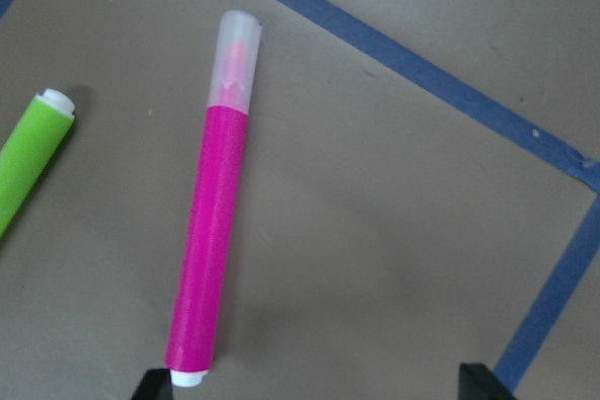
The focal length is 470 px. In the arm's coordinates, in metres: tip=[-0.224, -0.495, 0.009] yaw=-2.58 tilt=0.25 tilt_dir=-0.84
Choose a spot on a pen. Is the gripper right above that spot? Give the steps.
Pen: pixel (212, 248)
Spot straight below the gripper: (311, 372)
Error right in the image ≈ -0.033 m
Error up in the image ≈ 0.045 m
Image right, in the arm's axes = (cos(yaw), sin(yaw)) = (cos(-2.58), sin(-2.58)) = (-0.846, -0.533)
Image up, in the arm's axes = (-sin(yaw), cos(yaw)) = (0.533, -0.846)
Move = error right × image right + error up × image up = -0.033 × (-0.846, -0.533) + 0.045 × (0.533, -0.846) = (0.052, -0.020) m
New position = tip + move = (-0.224, -0.495) + (0.052, -0.020) = (-0.172, -0.515) m
Length of the move = √(0.052² + (-0.020)²) = 0.056 m
Lined up (within 0.02 m)? 0.056 ≥ 0.02, so no
